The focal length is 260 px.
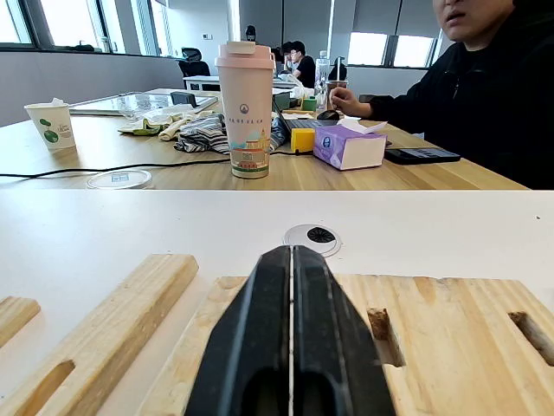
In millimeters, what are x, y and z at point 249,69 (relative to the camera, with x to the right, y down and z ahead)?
(-47, -213, 354)

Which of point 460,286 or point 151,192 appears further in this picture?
point 151,192

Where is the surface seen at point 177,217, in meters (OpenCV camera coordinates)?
(-0.123, -0.012, 0.302)

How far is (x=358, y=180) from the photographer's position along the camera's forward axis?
0.442 meters

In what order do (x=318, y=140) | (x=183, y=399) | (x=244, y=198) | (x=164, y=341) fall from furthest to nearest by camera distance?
(x=318, y=140), (x=244, y=198), (x=164, y=341), (x=183, y=399)

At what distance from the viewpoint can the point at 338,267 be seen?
9.36 inches

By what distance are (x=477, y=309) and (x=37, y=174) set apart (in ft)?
1.831

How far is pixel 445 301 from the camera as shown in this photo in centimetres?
17.5

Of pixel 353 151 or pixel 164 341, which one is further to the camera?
pixel 353 151

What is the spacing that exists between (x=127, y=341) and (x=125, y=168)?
0.372 metres

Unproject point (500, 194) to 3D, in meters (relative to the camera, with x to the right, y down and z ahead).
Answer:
(0.323, -0.050, 0.392)

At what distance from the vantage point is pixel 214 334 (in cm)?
6.0

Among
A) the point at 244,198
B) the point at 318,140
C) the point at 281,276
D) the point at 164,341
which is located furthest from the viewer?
the point at 318,140

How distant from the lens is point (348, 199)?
1.173ft

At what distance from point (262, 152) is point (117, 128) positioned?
0.483 meters

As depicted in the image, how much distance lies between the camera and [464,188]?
1.401 ft

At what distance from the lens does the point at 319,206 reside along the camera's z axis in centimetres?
33.6

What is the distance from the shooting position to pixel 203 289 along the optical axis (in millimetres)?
207

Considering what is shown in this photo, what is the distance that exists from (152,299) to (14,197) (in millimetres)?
303

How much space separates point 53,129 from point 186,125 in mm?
245

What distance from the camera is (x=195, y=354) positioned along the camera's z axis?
14.0 centimetres

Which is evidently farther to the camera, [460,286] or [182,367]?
[460,286]
